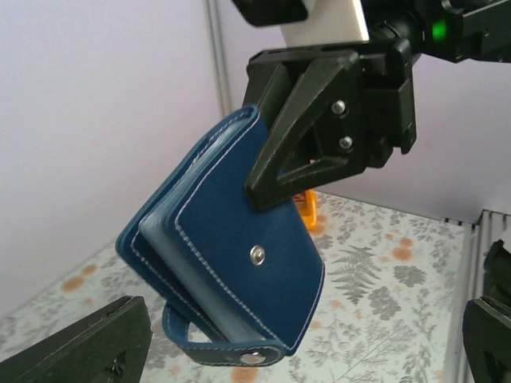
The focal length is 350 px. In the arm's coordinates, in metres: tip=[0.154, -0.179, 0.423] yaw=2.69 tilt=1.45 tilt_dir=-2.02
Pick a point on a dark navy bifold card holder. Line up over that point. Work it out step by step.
Dark navy bifold card holder: pixel (227, 257)
Going straight down, the gripper lands: below the image
Gap right in the image ≈ -0.033 m
Gap up in the image ≈ 0.044 m
Image right, in the arm's axes = (cos(yaw), sin(yaw)) = (cos(2.69), sin(2.69)) = (-0.900, 0.436)
Image up, in the arm's axes = (-sin(yaw), cos(yaw)) = (-0.436, -0.900)
Move = gap right × image right + gap up × image up = -0.033 × (-0.900, 0.436) + 0.044 × (-0.436, -0.900) = (0.011, -0.054) m
Target = tip + move = (0.154, -0.179) + (0.011, -0.054) = (0.165, -0.233) m
Distance to move = √(0.011² + (-0.054)²) = 0.055 m
Lined up before moving (within 0.02 m)? 0.055 ≥ 0.02, so no
